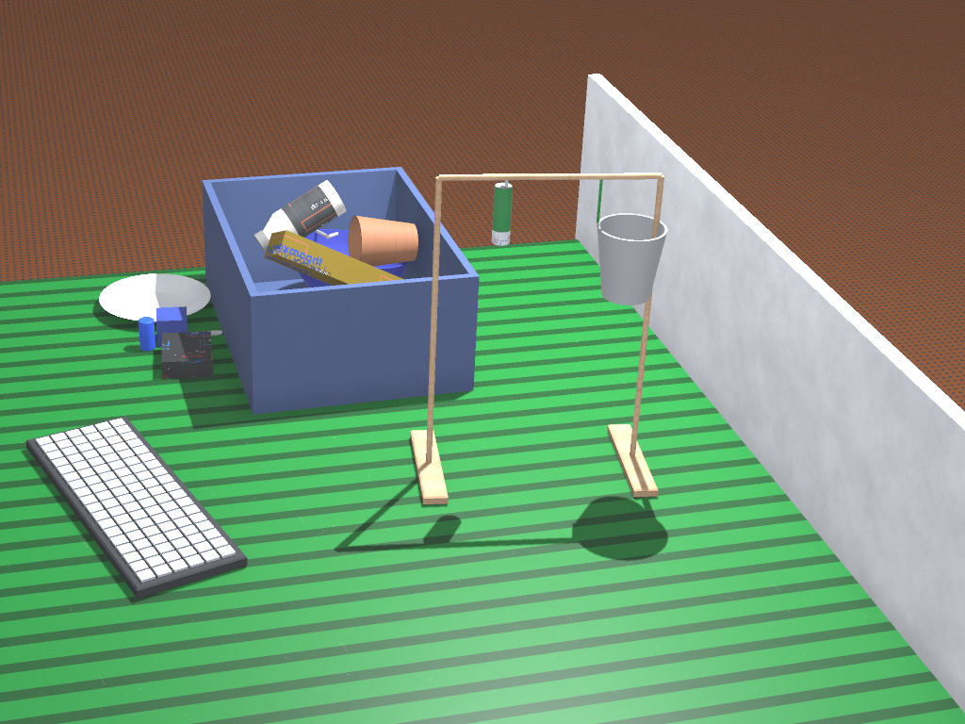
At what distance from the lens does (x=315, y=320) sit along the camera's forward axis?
2089 mm

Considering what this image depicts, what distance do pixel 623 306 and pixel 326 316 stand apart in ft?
1.823

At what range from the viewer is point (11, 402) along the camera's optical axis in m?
2.126

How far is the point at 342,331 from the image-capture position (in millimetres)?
2109

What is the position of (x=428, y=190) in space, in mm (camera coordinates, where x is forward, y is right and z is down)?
(4523, -150, -474)

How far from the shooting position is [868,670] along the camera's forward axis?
1.712 m

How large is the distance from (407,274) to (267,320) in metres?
0.423

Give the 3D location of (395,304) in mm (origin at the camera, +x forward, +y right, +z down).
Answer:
(2114, -113, -74)

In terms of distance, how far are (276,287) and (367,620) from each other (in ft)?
2.738

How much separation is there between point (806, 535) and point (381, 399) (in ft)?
1.942

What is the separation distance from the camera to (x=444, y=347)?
216.5cm

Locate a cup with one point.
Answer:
(382, 240)

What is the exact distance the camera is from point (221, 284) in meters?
2.289

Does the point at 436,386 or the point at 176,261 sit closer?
the point at 436,386

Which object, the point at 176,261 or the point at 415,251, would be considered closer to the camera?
the point at 415,251

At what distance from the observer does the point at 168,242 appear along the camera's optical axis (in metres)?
4.133

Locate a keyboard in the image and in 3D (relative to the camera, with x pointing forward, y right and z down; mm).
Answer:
(135,506), at (1891, -402, 167)

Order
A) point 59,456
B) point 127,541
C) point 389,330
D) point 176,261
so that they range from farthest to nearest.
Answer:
point 176,261, point 389,330, point 59,456, point 127,541

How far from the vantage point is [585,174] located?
73.40 inches
